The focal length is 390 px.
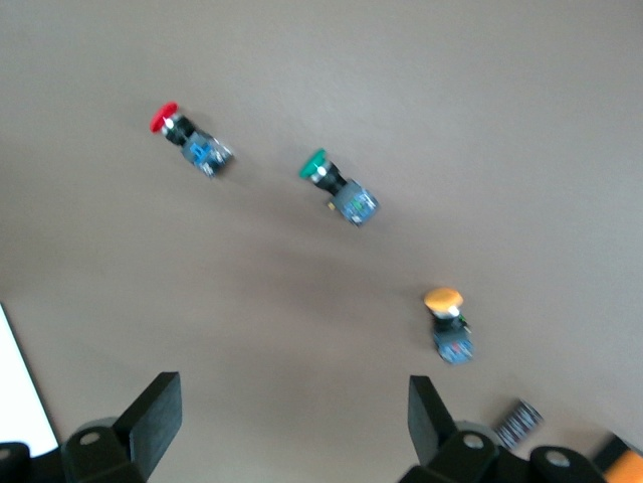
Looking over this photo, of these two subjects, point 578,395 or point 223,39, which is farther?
point 578,395

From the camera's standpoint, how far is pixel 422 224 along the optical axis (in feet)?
1.42

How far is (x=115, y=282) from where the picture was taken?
45.4cm

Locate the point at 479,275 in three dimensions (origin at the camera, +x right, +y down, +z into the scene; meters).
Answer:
(0.178, 0.037, 0.444)

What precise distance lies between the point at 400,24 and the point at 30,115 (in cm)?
39.9

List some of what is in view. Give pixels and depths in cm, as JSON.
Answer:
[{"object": "green button", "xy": [337, 185], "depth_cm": 40.0}, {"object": "red button", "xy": [189, 139], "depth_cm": 38.3}, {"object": "orange button", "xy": [447, 324], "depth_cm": 43.4}]

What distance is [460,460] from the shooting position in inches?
3.83

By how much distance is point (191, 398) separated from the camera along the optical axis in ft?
1.60

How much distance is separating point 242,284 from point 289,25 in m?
0.28

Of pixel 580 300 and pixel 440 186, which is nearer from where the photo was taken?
pixel 440 186

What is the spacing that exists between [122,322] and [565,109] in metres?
0.55

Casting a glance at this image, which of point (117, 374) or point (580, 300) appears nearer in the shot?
point (580, 300)

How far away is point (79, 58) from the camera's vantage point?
397mm

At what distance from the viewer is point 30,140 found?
16.43 inches

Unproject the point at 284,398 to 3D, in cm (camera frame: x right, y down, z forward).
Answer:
(-4.9, 19.5, 48.6)

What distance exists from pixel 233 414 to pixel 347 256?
0.25 metres

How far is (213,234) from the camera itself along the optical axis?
43.9 centimetres

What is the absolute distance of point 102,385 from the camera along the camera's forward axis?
1.595 feet
